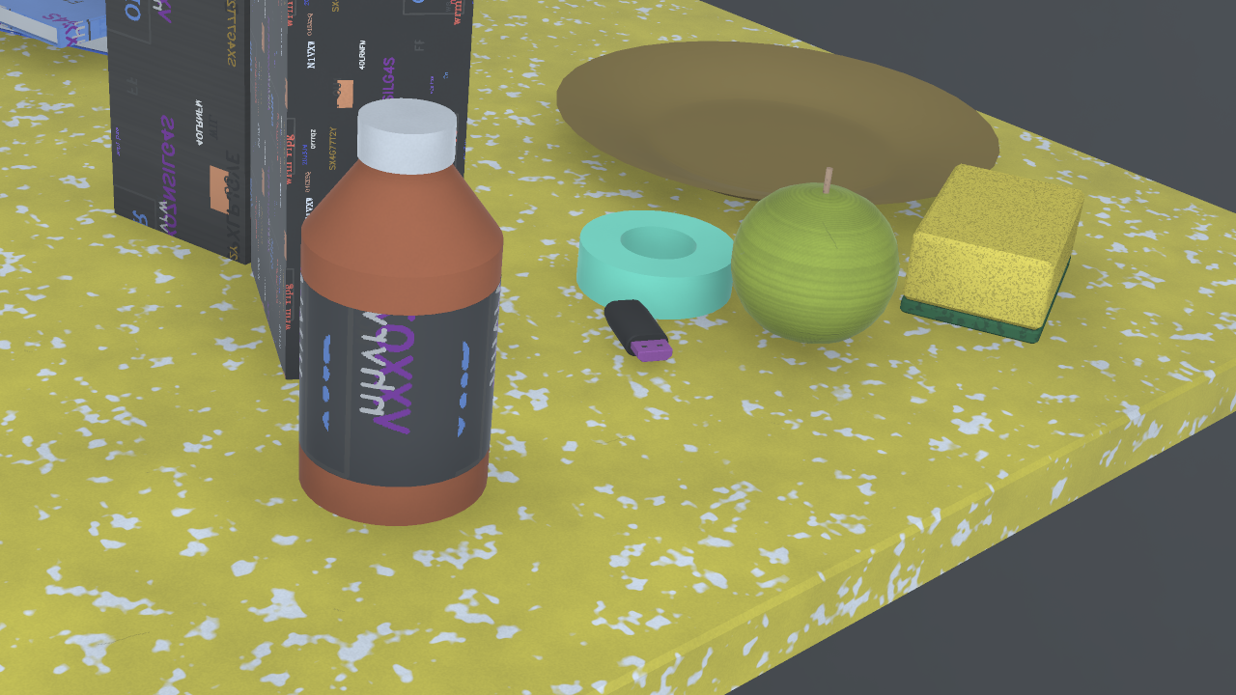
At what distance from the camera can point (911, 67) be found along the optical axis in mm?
1320

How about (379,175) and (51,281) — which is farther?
(51,281)

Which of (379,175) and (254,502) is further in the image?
(254,502)

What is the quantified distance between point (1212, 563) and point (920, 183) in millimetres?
519

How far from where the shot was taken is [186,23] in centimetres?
71.1

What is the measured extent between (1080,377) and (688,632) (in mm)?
247

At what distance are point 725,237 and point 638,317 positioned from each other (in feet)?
0.236

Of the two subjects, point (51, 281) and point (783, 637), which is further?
point (51, 281)

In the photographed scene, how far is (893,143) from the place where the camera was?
0.922m

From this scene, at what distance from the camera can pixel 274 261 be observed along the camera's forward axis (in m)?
0.670

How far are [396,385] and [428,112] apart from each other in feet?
0.278

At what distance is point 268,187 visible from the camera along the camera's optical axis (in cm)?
67.2

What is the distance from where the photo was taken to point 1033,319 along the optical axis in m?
0.740

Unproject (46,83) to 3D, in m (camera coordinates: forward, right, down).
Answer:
(0.901, -0.283, -0.131)

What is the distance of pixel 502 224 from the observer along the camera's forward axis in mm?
802

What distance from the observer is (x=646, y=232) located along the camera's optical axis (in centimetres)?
76.9

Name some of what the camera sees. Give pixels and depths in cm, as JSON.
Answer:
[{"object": "plate", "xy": [773, 120], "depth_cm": 93.7}]

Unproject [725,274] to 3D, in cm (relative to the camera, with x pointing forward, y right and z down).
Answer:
(74.2, 4.4, -3.0)
